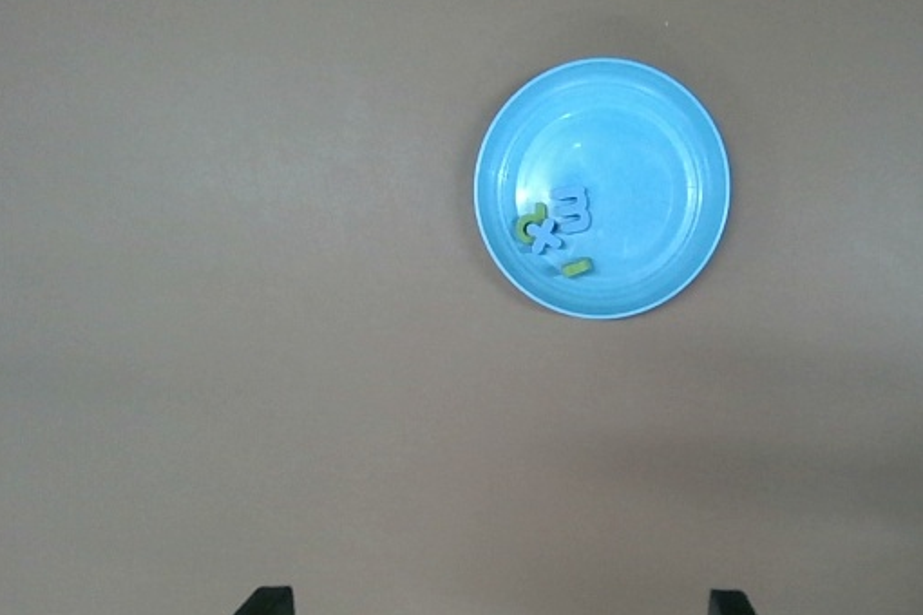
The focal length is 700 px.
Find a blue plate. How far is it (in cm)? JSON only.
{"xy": [639, 123], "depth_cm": 55.7}
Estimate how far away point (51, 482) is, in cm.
62.1
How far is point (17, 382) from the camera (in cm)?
60.7
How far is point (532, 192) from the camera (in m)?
0.568
